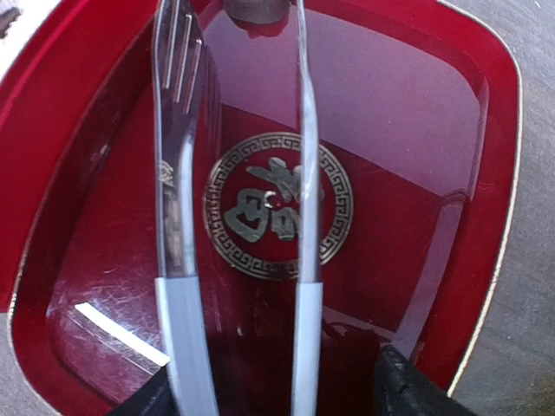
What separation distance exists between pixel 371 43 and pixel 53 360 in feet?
0.69

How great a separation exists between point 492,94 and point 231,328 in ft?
0.52

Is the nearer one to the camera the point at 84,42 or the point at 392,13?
the point at 84,42

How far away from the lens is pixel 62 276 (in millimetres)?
103

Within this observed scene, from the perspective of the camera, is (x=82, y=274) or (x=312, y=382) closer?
(x=312, y=382)

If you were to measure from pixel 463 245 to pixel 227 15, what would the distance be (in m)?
0.15

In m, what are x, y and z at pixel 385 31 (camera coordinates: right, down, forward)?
(0.051, -0.087, 0.122)

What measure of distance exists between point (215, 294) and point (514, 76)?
0.16 m

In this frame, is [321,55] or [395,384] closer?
[395,384]

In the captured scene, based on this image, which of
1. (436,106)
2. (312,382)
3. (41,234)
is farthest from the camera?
(436,106)

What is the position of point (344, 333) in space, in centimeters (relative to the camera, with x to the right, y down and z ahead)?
(2.3, 4.6, 9.8)

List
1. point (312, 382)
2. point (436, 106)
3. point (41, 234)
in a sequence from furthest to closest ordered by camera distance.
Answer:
point (436, 106) → point (41, 234) → point (312, 382)

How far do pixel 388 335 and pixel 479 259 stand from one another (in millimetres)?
44

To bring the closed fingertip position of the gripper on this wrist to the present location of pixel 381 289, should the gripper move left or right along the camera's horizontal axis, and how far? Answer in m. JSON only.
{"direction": "right", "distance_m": 0.035}

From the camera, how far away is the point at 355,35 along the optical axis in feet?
0.40

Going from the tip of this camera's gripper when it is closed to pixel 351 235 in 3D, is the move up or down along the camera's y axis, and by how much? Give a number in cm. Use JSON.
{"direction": "up", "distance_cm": 4.4}

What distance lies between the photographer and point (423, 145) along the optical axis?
0.11 meters

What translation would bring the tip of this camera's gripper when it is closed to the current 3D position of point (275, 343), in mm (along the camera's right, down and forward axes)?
(-4, -5, 6)

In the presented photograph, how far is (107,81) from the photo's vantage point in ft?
0.33

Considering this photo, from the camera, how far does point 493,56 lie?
0.346ft

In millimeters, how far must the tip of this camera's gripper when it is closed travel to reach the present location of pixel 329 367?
17

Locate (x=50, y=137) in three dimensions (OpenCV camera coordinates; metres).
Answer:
(-0.088, -0.026, 0.086)

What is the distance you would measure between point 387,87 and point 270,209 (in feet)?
0.24

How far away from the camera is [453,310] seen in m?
0.09

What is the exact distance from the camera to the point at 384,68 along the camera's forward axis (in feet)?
0.39

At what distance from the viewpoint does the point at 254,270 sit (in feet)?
0.34

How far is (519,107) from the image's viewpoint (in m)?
0.09
